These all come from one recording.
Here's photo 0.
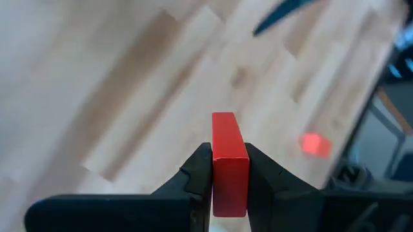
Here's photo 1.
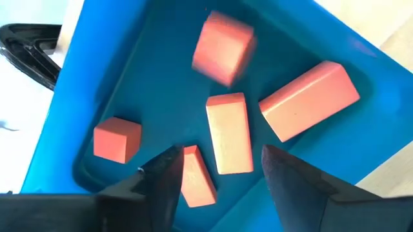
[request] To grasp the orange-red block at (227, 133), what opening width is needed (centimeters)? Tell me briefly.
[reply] About 2.9 centimetres across.
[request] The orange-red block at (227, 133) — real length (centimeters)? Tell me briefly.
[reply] 6.5 centimetres end to end.
